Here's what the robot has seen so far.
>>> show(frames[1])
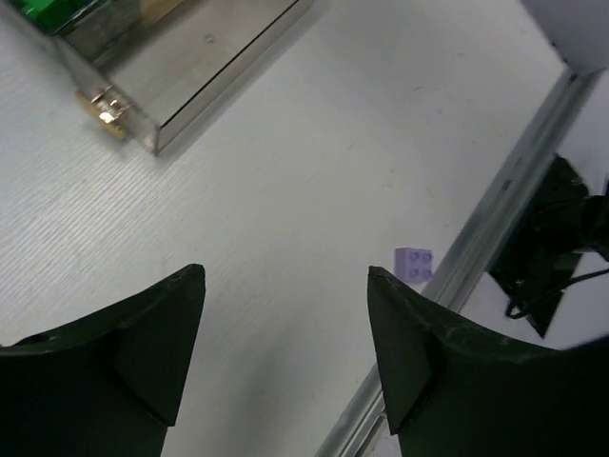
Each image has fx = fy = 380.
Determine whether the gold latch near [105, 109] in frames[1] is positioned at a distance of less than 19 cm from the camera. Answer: nope
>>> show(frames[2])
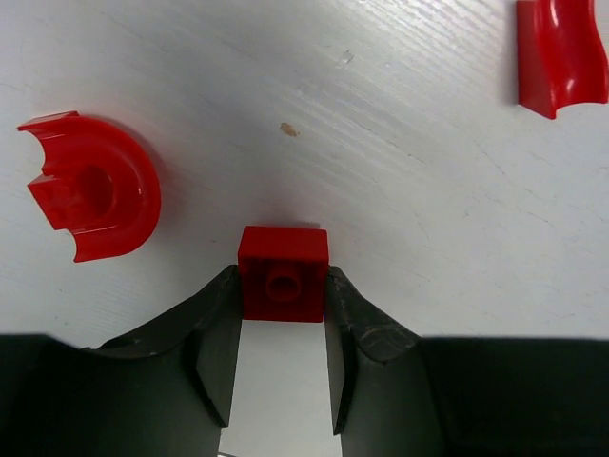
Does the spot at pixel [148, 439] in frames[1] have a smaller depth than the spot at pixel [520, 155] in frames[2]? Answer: yep
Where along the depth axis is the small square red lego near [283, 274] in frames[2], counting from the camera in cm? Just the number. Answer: 12.9
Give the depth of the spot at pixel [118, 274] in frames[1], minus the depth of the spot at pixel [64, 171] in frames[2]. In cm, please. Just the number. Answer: 15.8
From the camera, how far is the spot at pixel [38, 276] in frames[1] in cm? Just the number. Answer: 25.9
